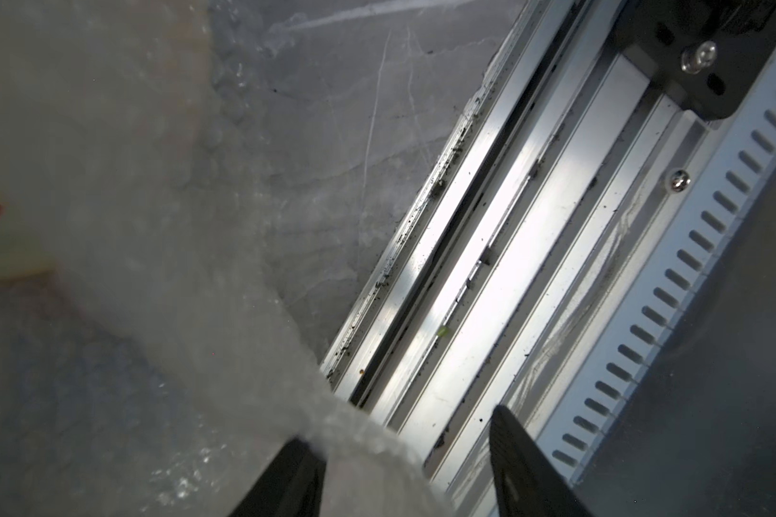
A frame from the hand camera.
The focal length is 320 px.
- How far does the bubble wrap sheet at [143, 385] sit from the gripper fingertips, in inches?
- roughly 4.8 in
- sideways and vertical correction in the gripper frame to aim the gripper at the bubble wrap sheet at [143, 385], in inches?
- left 4.5 in, down 0.9 in
